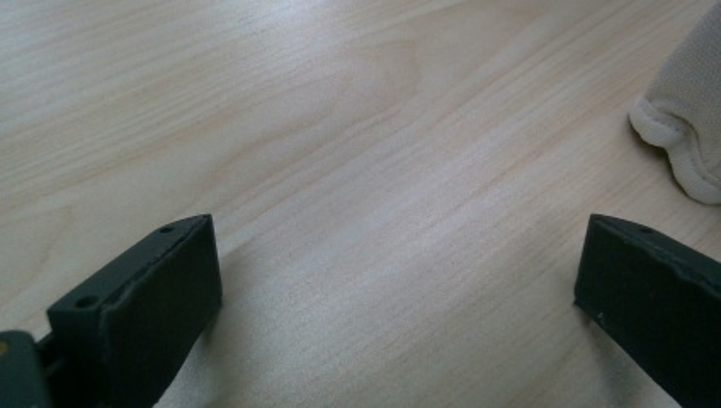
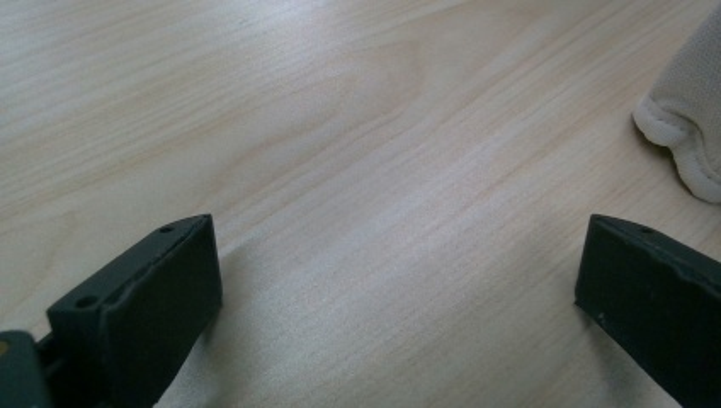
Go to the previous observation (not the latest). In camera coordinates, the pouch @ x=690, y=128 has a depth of 10.5 centimeters.
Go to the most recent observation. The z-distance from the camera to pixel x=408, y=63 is 13.9 centimeters.
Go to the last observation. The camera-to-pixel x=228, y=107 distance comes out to 13.0 centimeters.
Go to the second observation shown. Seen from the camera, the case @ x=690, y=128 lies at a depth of 10.6 centimeters.
